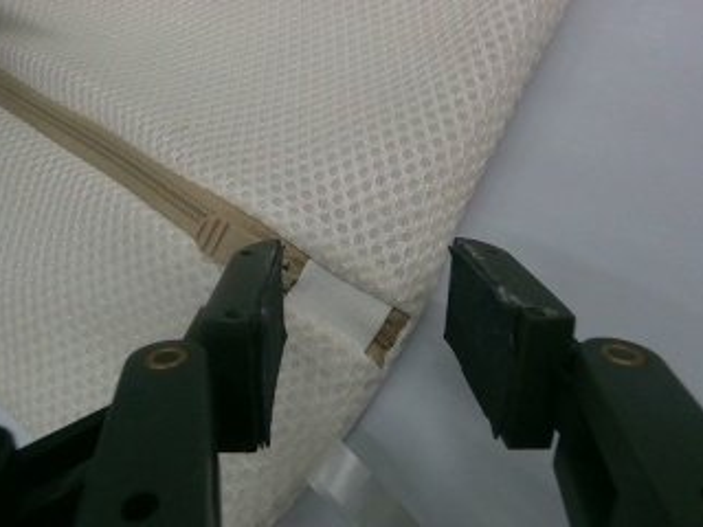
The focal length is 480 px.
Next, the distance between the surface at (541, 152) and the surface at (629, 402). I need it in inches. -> 3.9
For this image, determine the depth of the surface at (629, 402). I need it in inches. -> 2.4
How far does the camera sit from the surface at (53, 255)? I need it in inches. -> 5.3
